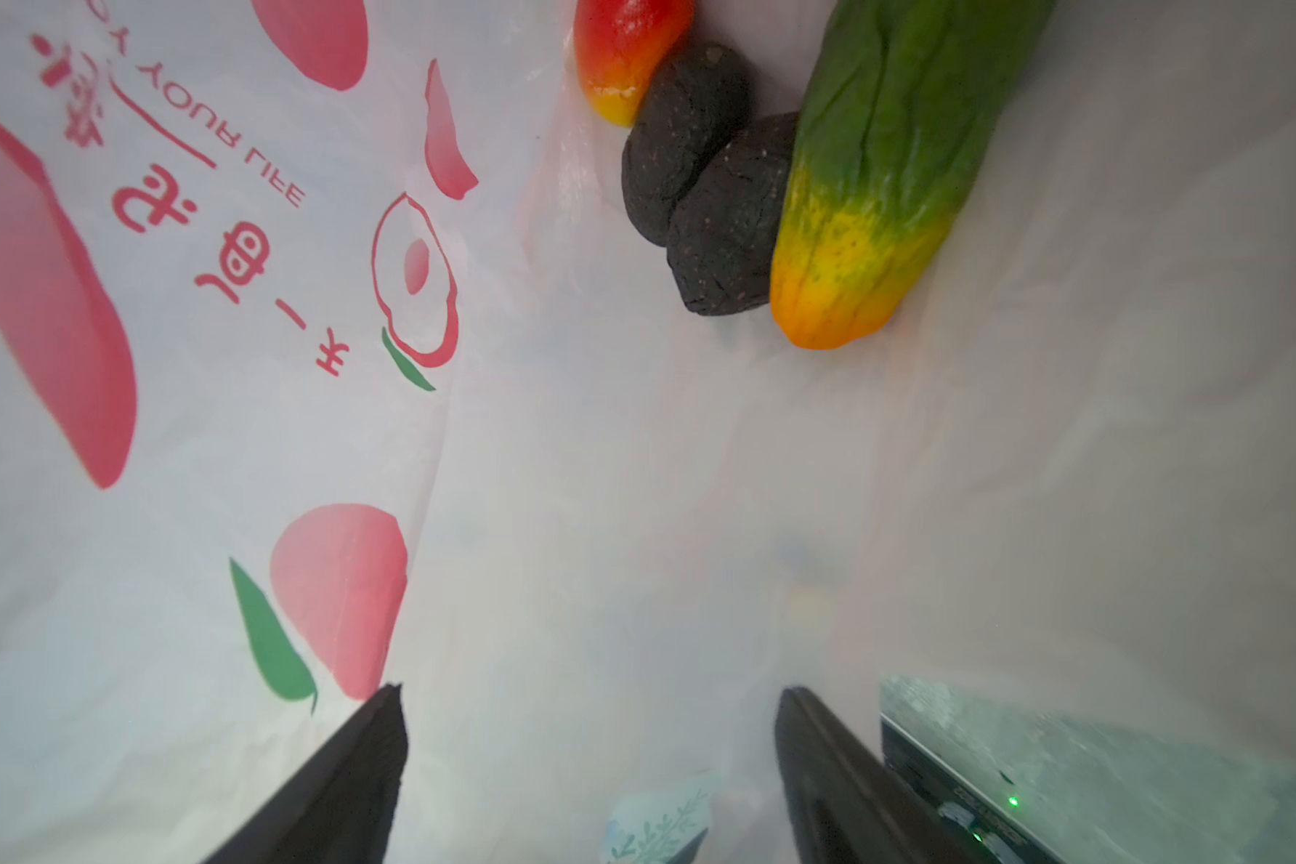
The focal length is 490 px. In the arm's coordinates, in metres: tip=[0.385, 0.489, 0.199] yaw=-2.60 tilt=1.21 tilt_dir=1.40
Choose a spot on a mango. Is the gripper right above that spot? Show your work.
Mango: at (626, 54)
Going straight down, the gripper lands at: (1187, 294)
Offset right in the image ≈ -0.189 m
Offset up in the image ≈ -0.044 m, after correcting for the viewing angle (in raw pixels, the point is above the landing spot)
Image right, in the arm's axes = (cos(yaw), sin(yaw)) = (cos(-2.60), sin(-2.60)) = (-0.857, -0.516)
Image up, in the arm's axes = (-sin(yaw), cos(yaw)) = (0.516, -0.857)
Move = offset right * image right + offset up * image up = -0.189 * (-0.857, -0.516) + (-0.044) * (0.516, -0.857) = (0.139, 0.135) m
Goal = tip + move = (0.385, 0.489) + (0.139, 0.135) = (0.524, 0.624) m
Length of the move = sqrt(0.139^2 + 0.135^2) = 0.194 m
Lined up (within 0.02 m)? 0.194 >= 0.02, so no
